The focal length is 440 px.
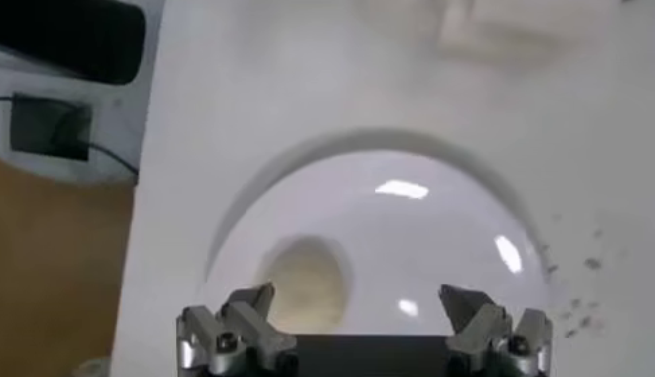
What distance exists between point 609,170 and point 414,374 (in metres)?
0.375

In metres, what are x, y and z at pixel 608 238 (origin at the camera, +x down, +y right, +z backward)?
(0.048, 0.270, -0.415)

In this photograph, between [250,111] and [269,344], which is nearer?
[269,344]

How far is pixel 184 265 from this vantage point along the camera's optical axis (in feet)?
1.355

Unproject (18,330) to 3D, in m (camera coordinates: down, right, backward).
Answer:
(0.370, -0.807, -1.157)

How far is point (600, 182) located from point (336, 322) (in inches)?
11.26

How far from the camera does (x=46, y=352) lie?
1157mm

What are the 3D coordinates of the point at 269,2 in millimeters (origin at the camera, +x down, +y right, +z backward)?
(-178, -55, -422)

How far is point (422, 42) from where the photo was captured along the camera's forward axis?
42.0cm

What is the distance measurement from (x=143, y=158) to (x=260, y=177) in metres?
0.111

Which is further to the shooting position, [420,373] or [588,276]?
[588,276]

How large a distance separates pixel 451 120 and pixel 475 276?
14.8 cm

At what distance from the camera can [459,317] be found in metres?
0.192

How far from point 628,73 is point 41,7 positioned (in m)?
0.817

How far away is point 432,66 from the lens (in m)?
0.420

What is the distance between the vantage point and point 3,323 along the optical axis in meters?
1.158

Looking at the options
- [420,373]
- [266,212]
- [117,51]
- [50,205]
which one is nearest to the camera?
[420,373]

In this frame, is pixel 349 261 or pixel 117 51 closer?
pixel 349 261

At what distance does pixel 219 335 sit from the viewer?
148mm

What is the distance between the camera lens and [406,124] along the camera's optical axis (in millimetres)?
418

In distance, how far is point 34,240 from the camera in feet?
3.776

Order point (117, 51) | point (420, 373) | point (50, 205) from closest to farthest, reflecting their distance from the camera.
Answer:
point (420, 373)
point (117, 51)
point (50, 205)

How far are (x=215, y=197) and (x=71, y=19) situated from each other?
0.577 metres
